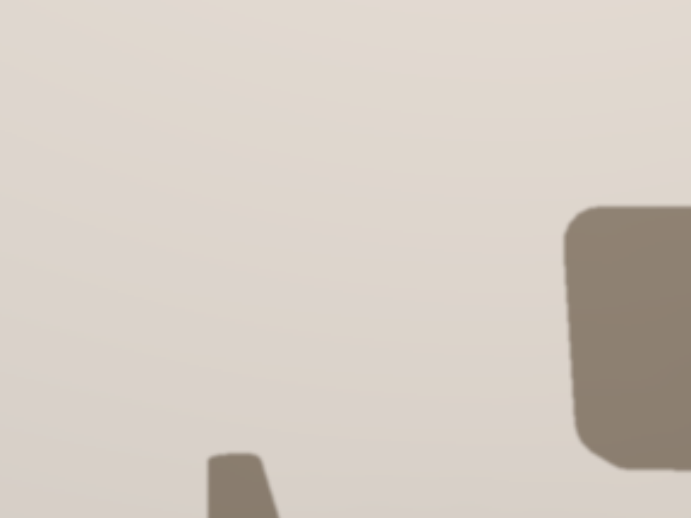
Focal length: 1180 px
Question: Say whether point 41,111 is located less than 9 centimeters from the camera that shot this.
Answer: No.

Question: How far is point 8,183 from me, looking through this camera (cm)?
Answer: It's roughly 16.3 centimeters from the lens.

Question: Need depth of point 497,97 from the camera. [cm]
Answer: Close to 14.4 centimeters.

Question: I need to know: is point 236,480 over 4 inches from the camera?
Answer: Yes.

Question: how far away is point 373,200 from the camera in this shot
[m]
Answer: Point 373,200 sits about 0.153 meters away.

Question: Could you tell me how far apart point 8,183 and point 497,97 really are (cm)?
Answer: It comes to 6.4 centimeters.

